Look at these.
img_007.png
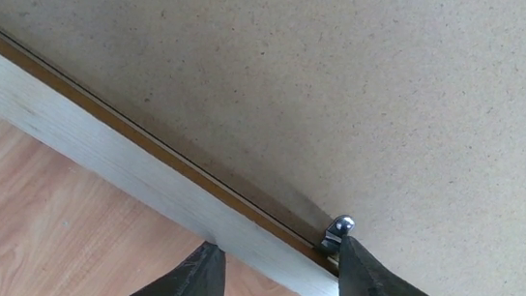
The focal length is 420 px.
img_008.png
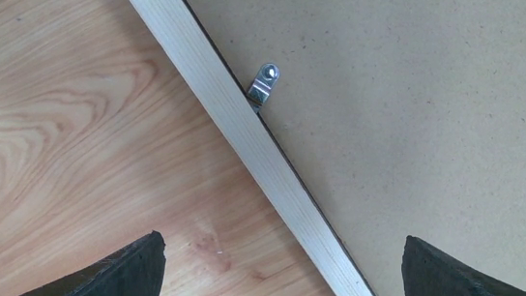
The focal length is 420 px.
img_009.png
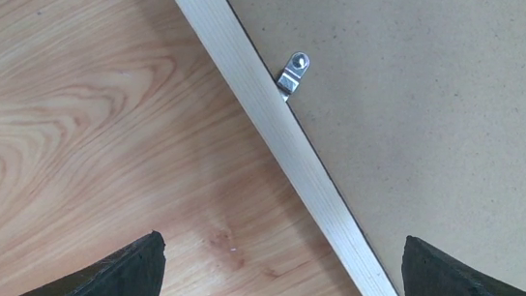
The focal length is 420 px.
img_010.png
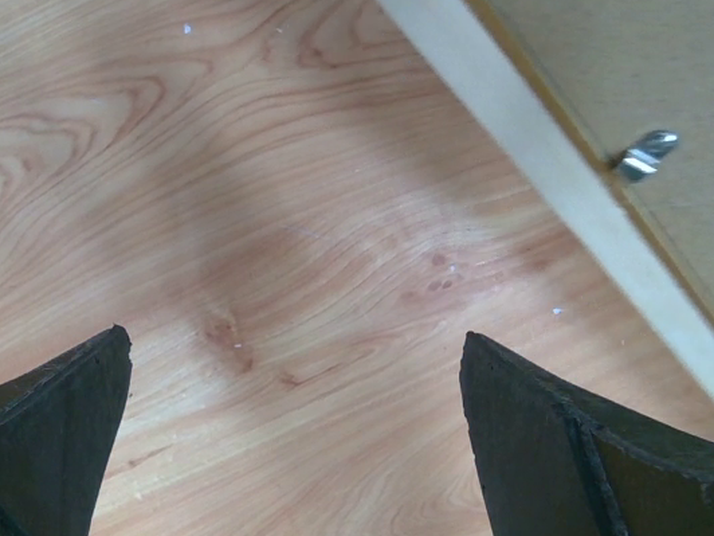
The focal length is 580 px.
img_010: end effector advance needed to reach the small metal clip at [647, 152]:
101 mm
